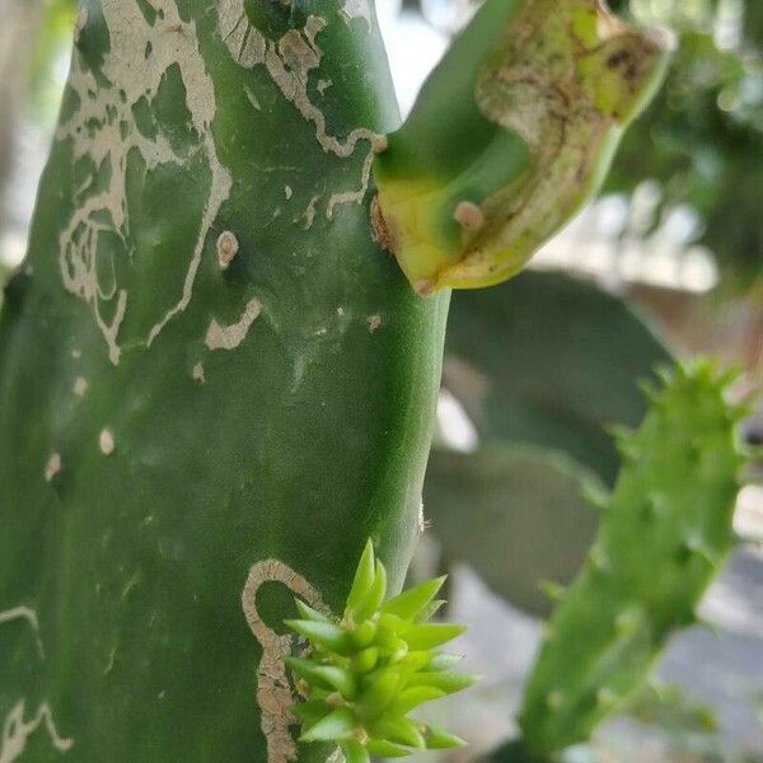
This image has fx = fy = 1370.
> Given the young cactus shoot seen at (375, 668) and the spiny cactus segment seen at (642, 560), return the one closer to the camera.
the young cactus shoot
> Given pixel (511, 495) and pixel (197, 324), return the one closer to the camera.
pixel (197, 324)
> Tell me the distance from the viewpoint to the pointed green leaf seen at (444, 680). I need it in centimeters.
~20 centimetres
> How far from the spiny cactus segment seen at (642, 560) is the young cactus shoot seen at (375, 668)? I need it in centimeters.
~17 centimetres
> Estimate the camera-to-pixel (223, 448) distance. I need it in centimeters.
~22 centimetres
